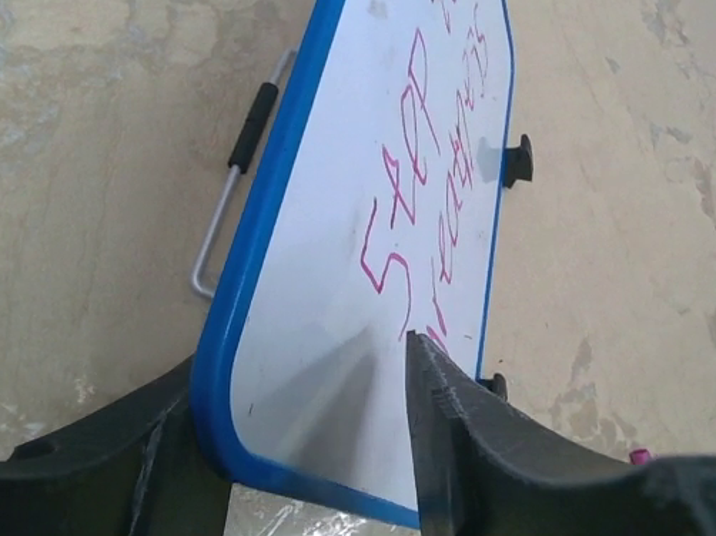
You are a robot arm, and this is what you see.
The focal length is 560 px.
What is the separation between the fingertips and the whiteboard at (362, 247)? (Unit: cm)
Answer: 3 centimetres
